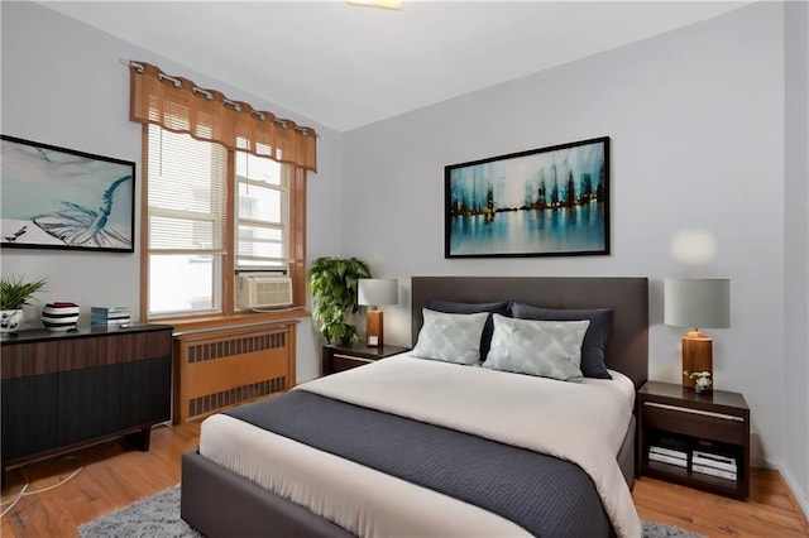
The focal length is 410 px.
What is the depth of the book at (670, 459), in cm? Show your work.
Opposite edges: (648, 456), (686, 460)
Actual size ~ 22.8 cm
Apparent size = sqrt((686 - 648)**2 + (460 - 456)**2) = 38 px
Distance from the camera = focal length * actual size / apparent size = 410 * 22.8 / 38 = 246.0 cm
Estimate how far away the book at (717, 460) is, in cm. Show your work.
Opposite edges: (692, 458), (736, 465)
Actual size ~ 25.2 cm
Apparent size = sqrt((736 - 692)**2 + (465 - 458)**2) = 45 px
Distance from the camera = focal length * actual size / apparent size = 410 * 25.2 / 45 = 229.6 cm
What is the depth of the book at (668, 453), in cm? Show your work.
Opposite edges: (648, 452), (688, 458)
Actual size ~ 24.0 cm
Apparent size = sqrt((688 - 648)**2 + (458 - 452)**2) = 40 px
Distance from the camera = focal length * actual size / apparent size = 410 * 24.0 / 40 = 246.0 cm
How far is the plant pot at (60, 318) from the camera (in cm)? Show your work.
Opposite edges: (40, 316), (79, 316)
Actual size ~ 23.4 cm
Apparent size = 79 - 40 = 39 px
Distance from the camera = focal length * actual size / apparent size = 410 * 23.4 / 39 = 246.0 cm
